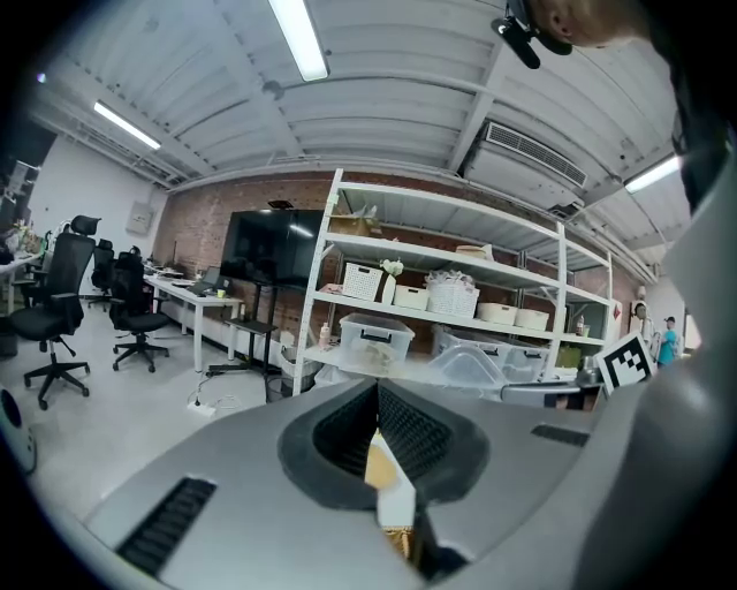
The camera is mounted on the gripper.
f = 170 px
depth of the spot at pixel (448, 241)
Tell me briefly.
Maybe 1.74m.

Does the spot at pixel (303, 137) fall at a range of less than 3.4m from the camera? Answer yes or no.
yes

I need the depth offset of the spot at pixel (293, 282) relative to the spot at pixel (310, 357), please. Tell me briefly.
0.29m, approximately.

Taking depth into account, what's the distance between the spot at pixel (445, 262) and the spot at pixel (462, 341)? Answer in a sentence.
That's roughly 0.58m.

